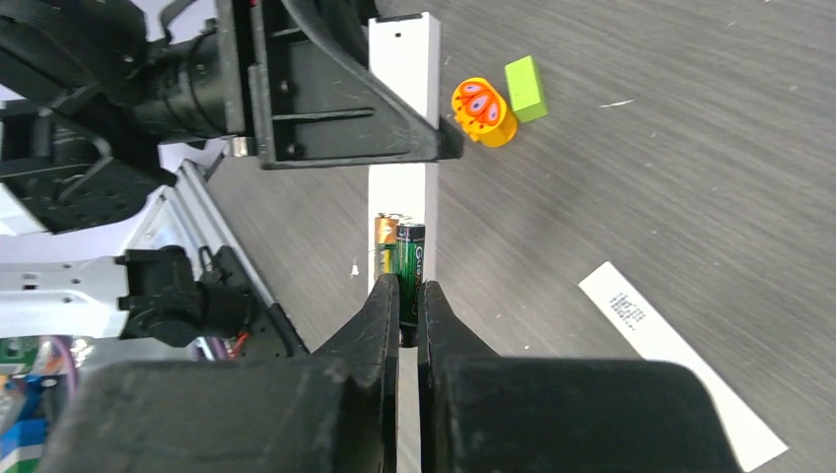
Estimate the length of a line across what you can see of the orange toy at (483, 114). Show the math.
Physical span ≈ 6.9 cm
Edges: (458, 87), (507, 141)
Apparent span = √((507 - 458)² + (141 - 87)²) = 73 px
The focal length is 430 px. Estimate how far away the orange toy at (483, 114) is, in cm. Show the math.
Distance = focal length · physical span / apparent span = 430 · 6.9 / 73 = 40.6 cm
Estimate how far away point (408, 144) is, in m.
0.193
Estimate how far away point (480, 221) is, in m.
0.394
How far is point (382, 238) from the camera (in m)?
0.213
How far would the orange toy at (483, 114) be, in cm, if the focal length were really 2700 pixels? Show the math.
Distance = focal length · physical span / apparent span = 2700 · 6.9 / 73 = 255.2 cm
